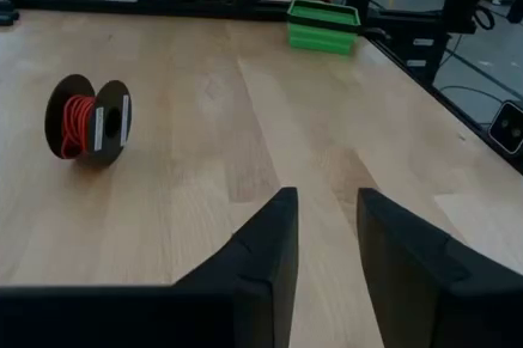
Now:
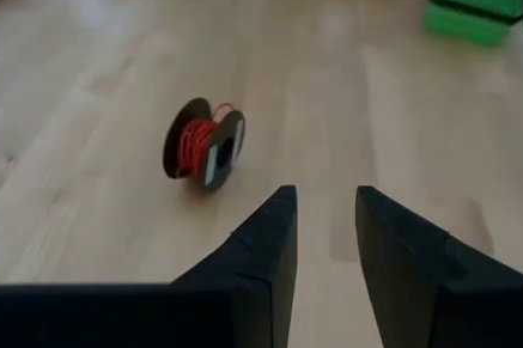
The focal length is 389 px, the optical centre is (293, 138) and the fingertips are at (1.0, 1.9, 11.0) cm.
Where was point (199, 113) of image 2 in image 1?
[79, 89]
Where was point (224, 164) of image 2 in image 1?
[114, 134]
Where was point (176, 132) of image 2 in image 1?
[57, 104]
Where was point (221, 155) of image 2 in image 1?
[109, 123]
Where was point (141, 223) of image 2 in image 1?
[22, 204]
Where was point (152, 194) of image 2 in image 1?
[33, 180]
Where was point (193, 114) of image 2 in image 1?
[72, 90]
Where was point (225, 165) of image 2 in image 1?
[115, 136]
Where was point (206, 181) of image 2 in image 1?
[95, 147]
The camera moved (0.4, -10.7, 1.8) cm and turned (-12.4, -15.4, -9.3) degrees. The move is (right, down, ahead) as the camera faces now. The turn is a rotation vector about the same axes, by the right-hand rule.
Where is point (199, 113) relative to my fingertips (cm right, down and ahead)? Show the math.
In image 1: (79, 89)
Lens distortion: small
Without the rotation = (79, 89) rotated by (12.4, 15.4, 9.3) degrees = (209, -16)
Shift in y = -16 - 113 = -129 px
Pixels from centre = -16 - 138 = -154 px
Depth = (focal length * move down - pixels from centre * move ahead) / shift = (389 * (-10.7) - (-154) * 1.8) / (-129) = (-4162.3 - (-277.2)) / (-129) = -3885.1 / (-129) = 30.1 cm
Right of the camera = (x - centre x) * depth / focal length = (199 - 293) * 30.1 / 389 = -7.3 cm
Down from the camera = (y - centre y) * depth / focal length = (113 - 138) * 30.1 / 389 = -1.9 cm
From the fingertips = (right, down, depth) - fingertips = (-7.3, -1.9, 30.1) - (1.0, 1.9, 11.0) = (-8.3, -3.8, 19.1) cm
Is that point where the fingertips would close? no
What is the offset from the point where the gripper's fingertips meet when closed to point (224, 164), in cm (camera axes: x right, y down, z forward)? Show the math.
In image 1: (114, 134)
Lens distortion: small
Without the rotation = (114, 134) rotated by (12.4, 15.4, 9.3) degrees = (235, 32)
Shift in y = 32 - 164 = -132 px
Pixels from centre = 32 - 138 = -106 px
Depth = (focal length * move down - pixels from centre * move ahead) / shift = (389 * (-10.7) - (-106) * 1.8) / (-132) = (-4162.3 - (-190.8)) / (-132) = -3971.5 / (-132) = 30.1 cm
Right of the camera = (x - centre x) * depth / focal length = (224 - 293) * 30.1 / 389 = -5.3 cm
Down from the camera = (y - centre y) * depth / focal length = (164 - 138) * 30.1 / 389 = 2.0 cm
From the fingertips = (right, down, depth) - fingertips = (-5.3, 2.0, 30.1) - (1.0, 1.9, 11.0) = (-6.3, 0.1, 19.1) cm
Is that point where the fingertips would close? no
